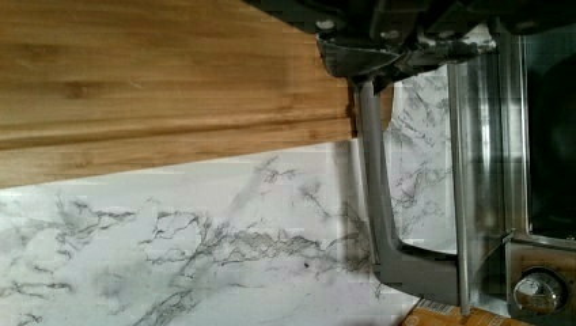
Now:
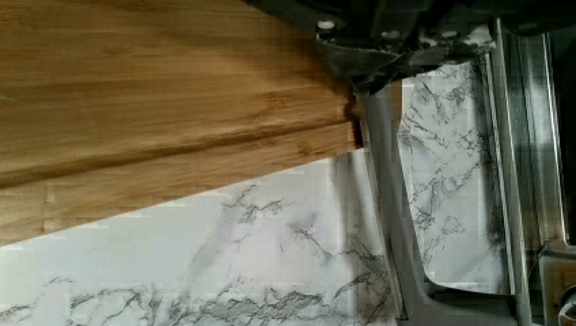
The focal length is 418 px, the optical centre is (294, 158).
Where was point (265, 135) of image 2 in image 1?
[287, 121]
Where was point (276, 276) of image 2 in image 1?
[287, 223]
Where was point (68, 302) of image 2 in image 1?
[156, 215]
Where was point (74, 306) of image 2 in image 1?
[159, 218]
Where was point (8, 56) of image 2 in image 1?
[143, 62]
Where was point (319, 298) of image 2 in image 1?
[318, 244]
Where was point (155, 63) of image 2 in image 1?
[222, 70]
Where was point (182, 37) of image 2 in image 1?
[239, 54]
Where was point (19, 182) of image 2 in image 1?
[144, 136]
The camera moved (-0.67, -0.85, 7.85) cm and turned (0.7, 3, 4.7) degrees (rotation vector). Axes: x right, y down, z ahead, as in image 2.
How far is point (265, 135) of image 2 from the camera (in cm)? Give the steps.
Same point in image 1: (287, 121)
Lens distortion: small
With the camera's turn undone = (287, 121) rotated by (-0.7, -3, -4.7) degrees = (262, 128)
Disparity in y = 128 − 135 = -7 px, too small to triangulate
Depth ≈ 16.8 cm
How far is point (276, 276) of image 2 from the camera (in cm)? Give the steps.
Same point in image 1: (287, 223)
Lens distortion: small
With the camera's turn undone = (287, 223) rotated by (-0.7, -3, -4.7) degrees = (271, 230)
Disparity in y = 230 − 276 = -46 px
Pixels from centre = 230 − 158 = 72 px
Depth = (focal length × move down − pixels from centre × move ahead) ÷ disparity = (418 × (-0.85) − 72 × 7.85) ÷ (-46) = (-355.3 − 565.2) ÷ (-46) = -920.5 ÷ (-46) = 20.0 cm
